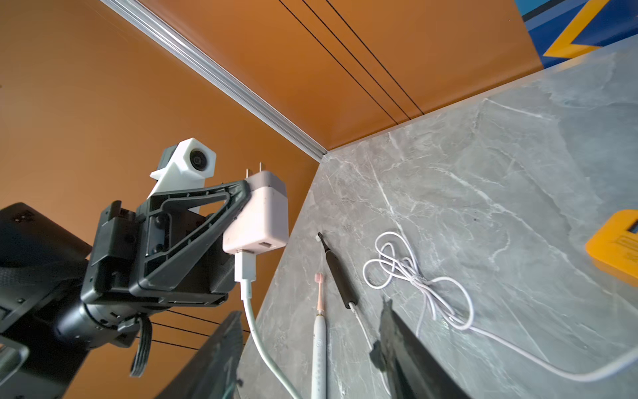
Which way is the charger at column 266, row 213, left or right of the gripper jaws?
left
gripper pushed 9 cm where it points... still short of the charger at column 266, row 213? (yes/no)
no
